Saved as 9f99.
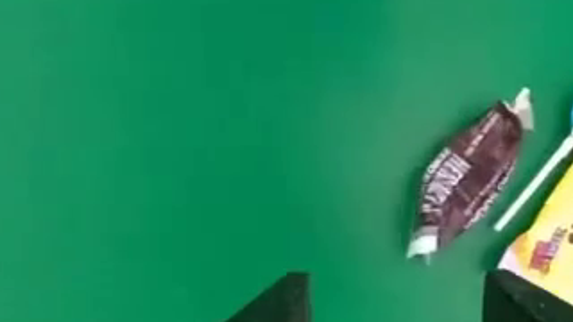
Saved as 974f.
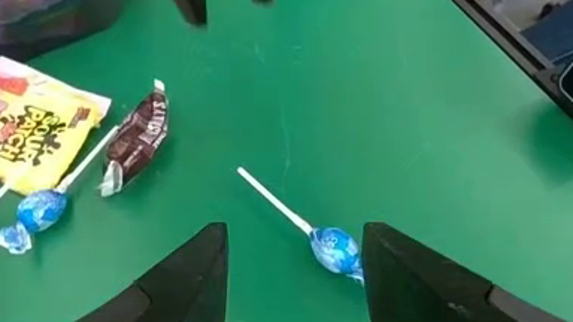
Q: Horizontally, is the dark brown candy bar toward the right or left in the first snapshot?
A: right
